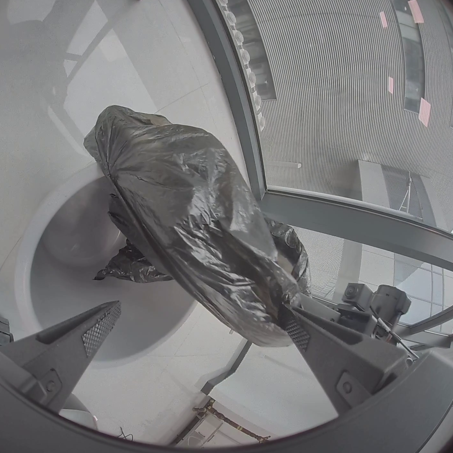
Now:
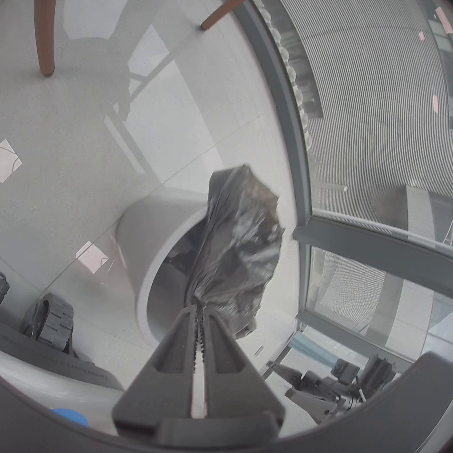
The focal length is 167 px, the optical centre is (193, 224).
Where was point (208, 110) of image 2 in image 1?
[141, 77]
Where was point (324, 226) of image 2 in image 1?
[279, 200]
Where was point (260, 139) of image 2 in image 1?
[205, 110]
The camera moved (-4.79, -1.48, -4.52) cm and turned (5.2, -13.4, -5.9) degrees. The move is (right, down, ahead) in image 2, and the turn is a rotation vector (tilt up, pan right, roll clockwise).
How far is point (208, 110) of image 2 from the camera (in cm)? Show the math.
In image 1: (141, 77)
Lens distortion: too large to triangulate
Estimated depth ≈ 38.1 cm
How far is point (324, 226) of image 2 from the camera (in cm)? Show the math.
In image 1: (279, 200)
Lens distortion: too large to triangulate
Estimated depth ≈ 75.6 cm
